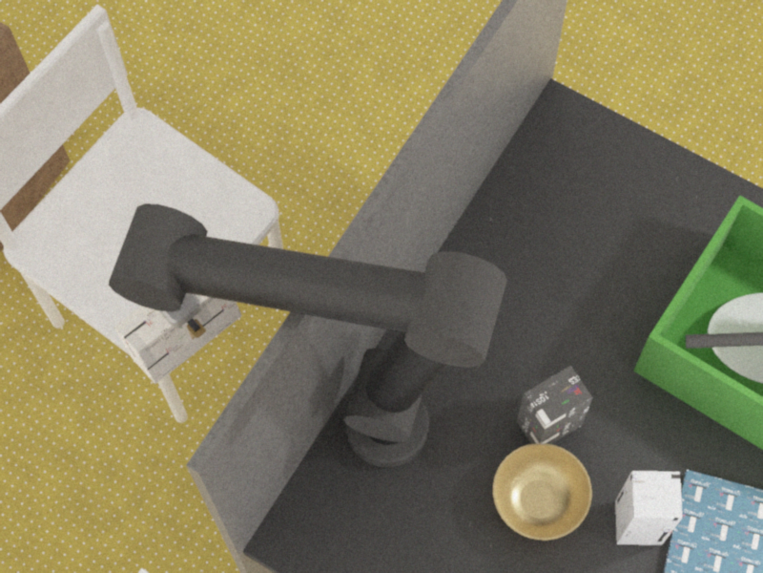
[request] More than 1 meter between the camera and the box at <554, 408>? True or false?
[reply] true
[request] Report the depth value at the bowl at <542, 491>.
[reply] 2.48 meters
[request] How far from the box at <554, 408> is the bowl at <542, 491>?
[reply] 0.18 meters
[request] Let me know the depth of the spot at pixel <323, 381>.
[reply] 2.36 meters
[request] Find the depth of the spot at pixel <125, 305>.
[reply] 3.05 meters
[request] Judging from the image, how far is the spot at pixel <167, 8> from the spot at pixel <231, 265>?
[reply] 1.99 meters
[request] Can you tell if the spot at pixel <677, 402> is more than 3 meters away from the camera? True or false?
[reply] false
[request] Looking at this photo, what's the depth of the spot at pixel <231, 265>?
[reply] 2.00 meters
